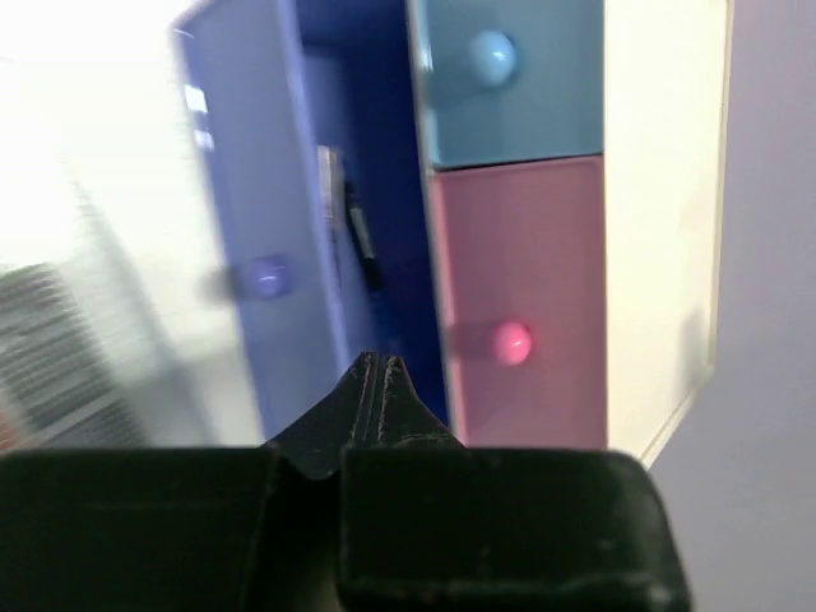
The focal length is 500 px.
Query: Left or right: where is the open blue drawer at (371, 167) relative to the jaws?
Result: Left.
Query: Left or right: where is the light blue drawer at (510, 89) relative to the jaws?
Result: Right.
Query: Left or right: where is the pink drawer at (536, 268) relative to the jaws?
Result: Right.
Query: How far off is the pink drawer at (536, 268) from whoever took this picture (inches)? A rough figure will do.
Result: About 7 inches.
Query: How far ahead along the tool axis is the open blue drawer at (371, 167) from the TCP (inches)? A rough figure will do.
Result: About 6 inches.
